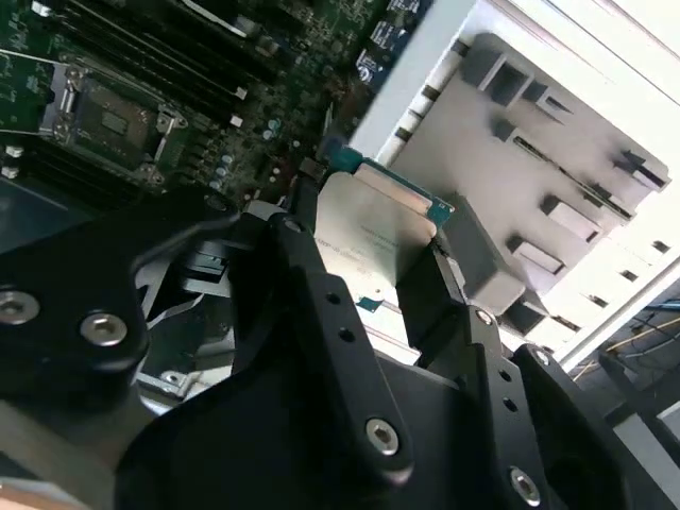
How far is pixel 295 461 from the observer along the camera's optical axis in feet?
0.202

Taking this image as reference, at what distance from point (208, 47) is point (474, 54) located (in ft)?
0.666

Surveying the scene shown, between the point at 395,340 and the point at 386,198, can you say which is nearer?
the point at 386,198

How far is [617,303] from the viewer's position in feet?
1.479

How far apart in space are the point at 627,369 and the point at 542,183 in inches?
63.16

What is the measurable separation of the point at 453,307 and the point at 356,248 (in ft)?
0.132

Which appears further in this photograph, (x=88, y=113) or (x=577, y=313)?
(x=577, y=313)

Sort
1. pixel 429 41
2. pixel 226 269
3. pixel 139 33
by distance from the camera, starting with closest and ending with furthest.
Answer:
pixel 226 269 → pixel 429 41 → pixel 139 33

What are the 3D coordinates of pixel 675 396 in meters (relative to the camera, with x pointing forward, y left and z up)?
(1.269, -1.028, -0.440)

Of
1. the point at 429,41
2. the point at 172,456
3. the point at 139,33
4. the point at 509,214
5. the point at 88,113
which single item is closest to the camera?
the point at 172,456

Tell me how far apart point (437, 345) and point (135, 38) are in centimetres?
32.1

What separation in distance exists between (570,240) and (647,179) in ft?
0.271

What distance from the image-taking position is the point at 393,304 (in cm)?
45.2

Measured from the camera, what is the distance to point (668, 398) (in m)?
1.281

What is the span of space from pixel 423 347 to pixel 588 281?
391mm

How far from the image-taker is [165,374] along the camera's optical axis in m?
0.277

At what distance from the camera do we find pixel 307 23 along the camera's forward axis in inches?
12.09

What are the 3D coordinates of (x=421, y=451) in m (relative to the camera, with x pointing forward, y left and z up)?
(0.070, -0.014, -0.033)

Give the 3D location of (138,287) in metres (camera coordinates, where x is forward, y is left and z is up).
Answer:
(0.080, 0.038, -0.007)

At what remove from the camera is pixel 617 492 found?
3.15 inches

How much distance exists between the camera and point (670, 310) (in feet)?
4.102

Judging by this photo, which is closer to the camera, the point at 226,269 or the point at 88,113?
the point at 226,269

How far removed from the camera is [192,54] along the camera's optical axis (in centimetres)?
31.6
